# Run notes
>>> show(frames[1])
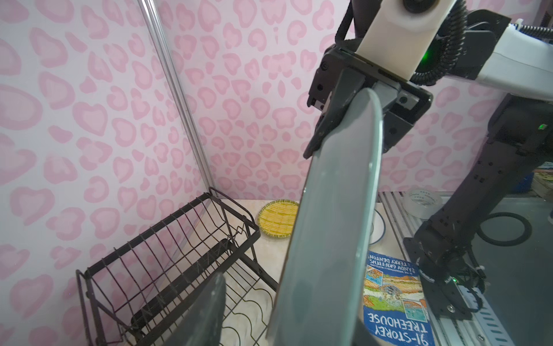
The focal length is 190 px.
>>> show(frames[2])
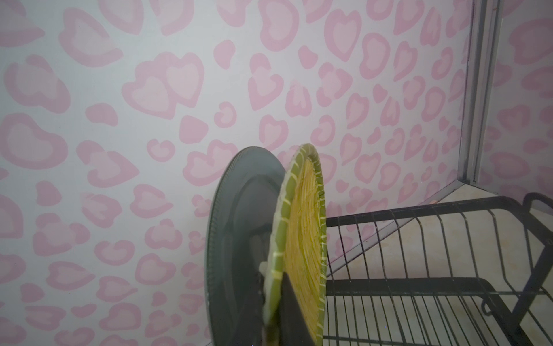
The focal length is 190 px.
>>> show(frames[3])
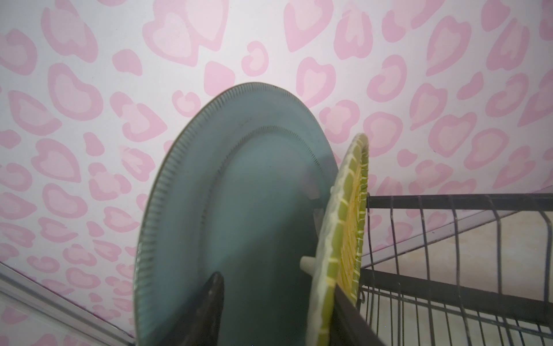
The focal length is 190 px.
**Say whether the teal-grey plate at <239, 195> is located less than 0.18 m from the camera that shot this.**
Yep.

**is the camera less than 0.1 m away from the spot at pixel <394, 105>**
Nope.

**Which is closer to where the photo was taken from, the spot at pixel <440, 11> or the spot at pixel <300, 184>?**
The spot at pixel <300, 184>.

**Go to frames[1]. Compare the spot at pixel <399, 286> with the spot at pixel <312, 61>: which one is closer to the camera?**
The spot at pixel <399, 286>.

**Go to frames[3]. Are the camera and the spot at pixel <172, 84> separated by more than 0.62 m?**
Nope.

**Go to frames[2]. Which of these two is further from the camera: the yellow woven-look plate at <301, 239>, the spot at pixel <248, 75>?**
The spot at pixel <248, 75>.

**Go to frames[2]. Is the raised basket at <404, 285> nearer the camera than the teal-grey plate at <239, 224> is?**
Nope.

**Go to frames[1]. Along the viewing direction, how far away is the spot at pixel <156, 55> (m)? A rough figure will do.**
Approx. 0.63 m.

